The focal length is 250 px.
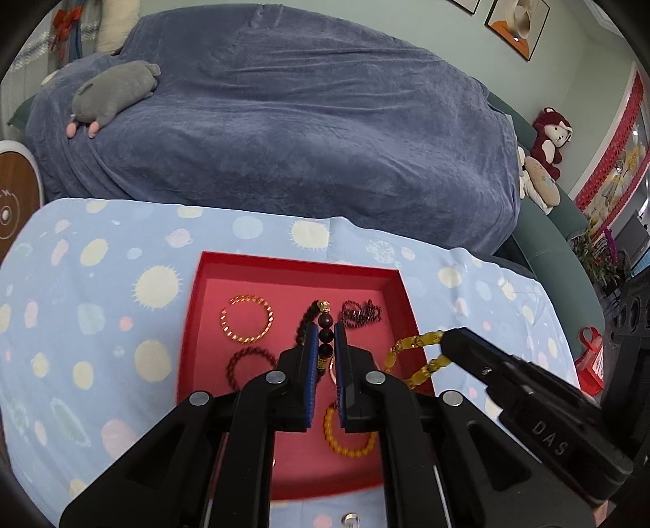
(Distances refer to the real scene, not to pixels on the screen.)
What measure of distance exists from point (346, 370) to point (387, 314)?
251 mm

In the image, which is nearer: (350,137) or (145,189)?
(145,189)

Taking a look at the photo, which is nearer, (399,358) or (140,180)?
(399,358)

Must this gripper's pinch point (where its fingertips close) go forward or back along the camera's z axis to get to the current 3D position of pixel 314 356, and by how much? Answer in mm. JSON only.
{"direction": "back", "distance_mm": 35}

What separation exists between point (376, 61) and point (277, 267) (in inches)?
45.89

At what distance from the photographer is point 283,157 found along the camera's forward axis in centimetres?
69.5

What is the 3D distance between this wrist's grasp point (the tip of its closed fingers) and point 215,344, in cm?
16.4

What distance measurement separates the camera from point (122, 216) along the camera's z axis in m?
0.30

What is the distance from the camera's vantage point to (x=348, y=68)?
2.802 feet

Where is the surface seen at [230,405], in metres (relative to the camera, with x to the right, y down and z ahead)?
(-0.032, 0.047, 0.069)

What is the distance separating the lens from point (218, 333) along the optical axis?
244mm

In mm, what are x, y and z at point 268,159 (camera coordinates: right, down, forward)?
(-169, -310, 687)

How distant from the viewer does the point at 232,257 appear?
0.26m

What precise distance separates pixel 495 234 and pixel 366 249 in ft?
3.17

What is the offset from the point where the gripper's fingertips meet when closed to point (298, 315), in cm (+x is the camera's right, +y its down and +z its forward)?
(-3.1, 2.6, 15.6)

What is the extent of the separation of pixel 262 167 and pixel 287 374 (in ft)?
2.34

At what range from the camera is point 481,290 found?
16.34 inches

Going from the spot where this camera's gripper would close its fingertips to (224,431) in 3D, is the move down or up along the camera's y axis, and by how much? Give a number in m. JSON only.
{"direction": "down", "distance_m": 0.020}

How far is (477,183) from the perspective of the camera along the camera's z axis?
3.006 ft

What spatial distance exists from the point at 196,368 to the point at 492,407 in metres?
0.39

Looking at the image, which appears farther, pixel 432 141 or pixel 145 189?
pixel 432 141

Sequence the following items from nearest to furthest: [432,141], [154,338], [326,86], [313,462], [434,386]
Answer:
[313,462] → [154,338] → [434,386] → [326,86] → [432,141]

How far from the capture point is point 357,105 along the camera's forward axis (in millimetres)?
896

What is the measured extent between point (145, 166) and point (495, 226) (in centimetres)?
141.6

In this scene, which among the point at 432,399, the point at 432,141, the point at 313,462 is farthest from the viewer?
the point at 432,141

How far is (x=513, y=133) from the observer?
99.1 centimetres

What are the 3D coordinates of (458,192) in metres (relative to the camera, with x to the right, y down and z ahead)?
(0.523, -0.281, 0.862)
